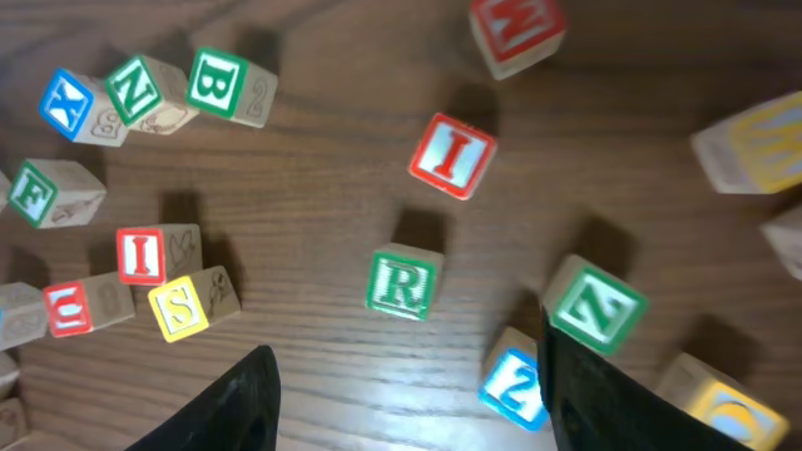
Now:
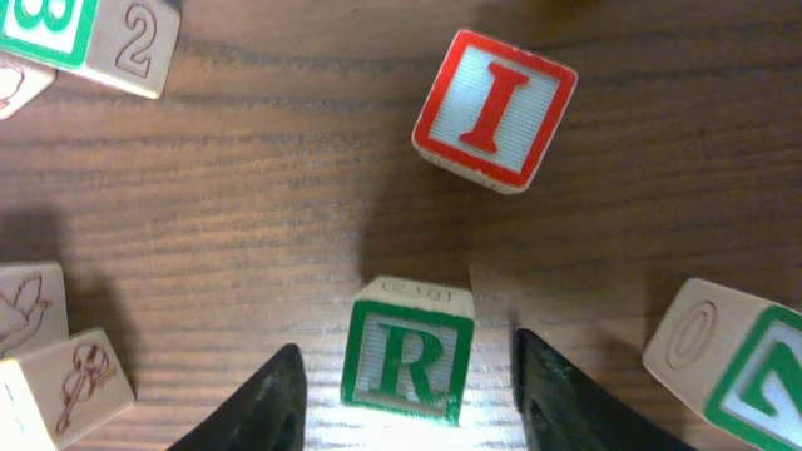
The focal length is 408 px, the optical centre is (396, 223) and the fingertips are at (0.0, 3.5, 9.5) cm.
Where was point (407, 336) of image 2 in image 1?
[401, 272]
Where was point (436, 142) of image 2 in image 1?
[421, 170]
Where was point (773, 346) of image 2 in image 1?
[585, 287]
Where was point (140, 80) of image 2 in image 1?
[256, 119]
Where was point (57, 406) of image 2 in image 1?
[207, 303]
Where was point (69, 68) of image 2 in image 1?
[223, 117]
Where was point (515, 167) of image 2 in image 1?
[462, 187]
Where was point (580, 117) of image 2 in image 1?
[514, 154]
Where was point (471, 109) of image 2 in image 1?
[440, 154]
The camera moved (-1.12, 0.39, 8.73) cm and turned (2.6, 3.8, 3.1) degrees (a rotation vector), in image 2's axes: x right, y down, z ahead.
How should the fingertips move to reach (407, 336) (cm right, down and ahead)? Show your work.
In image 1: (401, 272)
Lens distortion: small
Corrected for the turn = (401, 272) rotated by (-2.6, -3.8, -3.1) degrees = (377, 291)
Shift in y = 291 - 336 = -45 px
Pixels from centre = 291 - 223 = 68 px
Depth = (focal length * move down - pixels from centre * move ahead) / shift = (408 * 0.39 - 68 * 8.73) / (-45) = (159.12 - 593.64) / (-45) = -434.52 / (-45) = 9.7 cm
Right of the camera = (x - centre x) * depth / focal length = (407 - 396) * 9.7 / 408 = 0.3 cm
Down from the camera = (y - centre y) * depth / focal length = (336 - 223) * 9.7 / 408 = 2.7 cm
Offset = (right, down, depth) - fingertips = (0.3, 2.7, 9.7) - (0.0, 3.5, 9.5) = (0.3, -0.8, 0.2) cm
Between the fingers? maybe
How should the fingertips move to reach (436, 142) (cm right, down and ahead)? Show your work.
In image 1: (421, 170)
Lens distortion: small
Corrected for the turn = (421, 170) rotated by (-2.6, -3.8, -3.1) degrees = (391, 188)
Shift in y = 188 - 142 = 46 px
Pixels from centre = 188 - 223 = -35 px
Depth = (focal length * move down - pixels from centre * move ahead) / shift = (408 * 0.39 - (-35) * 8.73) / 46 = (159.12 - (-305.55)) / 46 = 464.67 / 46 = 10.1 cm
Right of the camera = (x - centre x) * depth / focal length = (436 - 396) * 10.1 / 408 = 1.0 cm
Down from the camera = (y - centre y) * depth / focal length = (142 - 223) * 10.1 / 408 = -2.0 cm
Offset = (right, down, depth) - fingertips = (1.0, -2.0, 10.1) - (0.0, 3.5, 9.5) = (1.0, -5.5, 0.6) cm
Between the fingers? no
